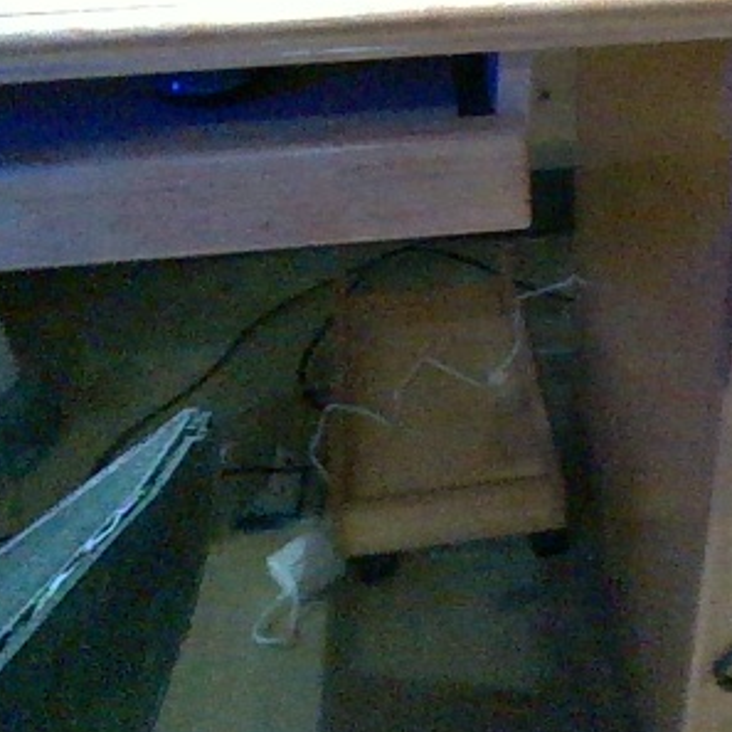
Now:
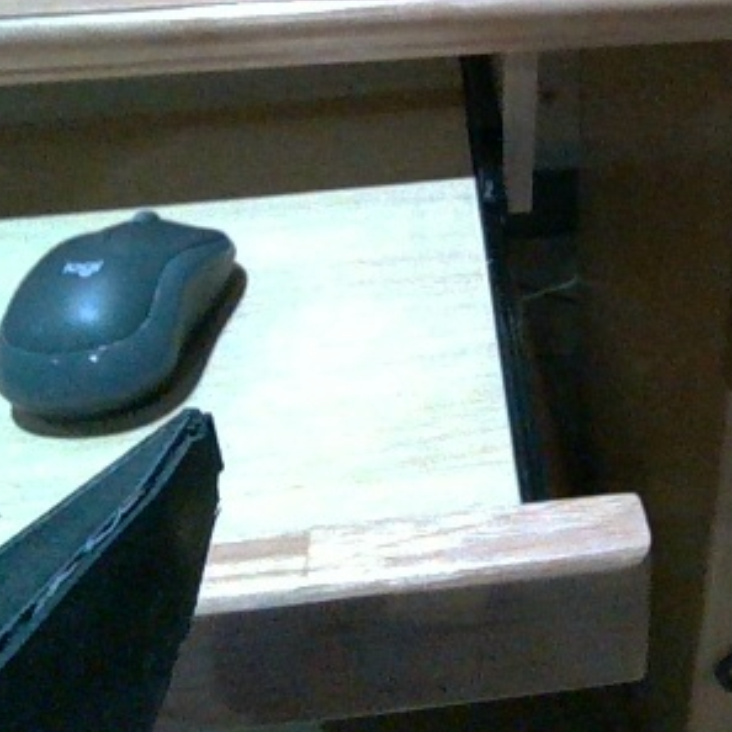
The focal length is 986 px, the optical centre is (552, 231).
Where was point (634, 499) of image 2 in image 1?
moved
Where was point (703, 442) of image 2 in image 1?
[699, 441]
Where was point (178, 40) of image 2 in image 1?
[171, 39]
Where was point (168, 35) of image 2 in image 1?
[161, 34]
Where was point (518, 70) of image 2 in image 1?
[514, 68]
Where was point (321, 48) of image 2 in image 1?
[314, 46]
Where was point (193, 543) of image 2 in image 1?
on the gripper
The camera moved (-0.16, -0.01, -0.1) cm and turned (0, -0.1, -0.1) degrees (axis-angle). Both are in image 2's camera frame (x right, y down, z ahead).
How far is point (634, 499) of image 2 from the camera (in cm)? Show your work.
In image 1: it moved, so can't triangulate
Depth by eye ≈ 23.0 cm
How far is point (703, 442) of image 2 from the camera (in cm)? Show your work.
In image 1: (699, 441)
Lens distortion: small
Without the rotation = (699, 441) rotated by (0, 0.1, 0.1) degrees = (700, 441)
Parallax in x = 700 − 703 = -3 px, too small to triangulate
Depth by eye ≈ 56.8 cm
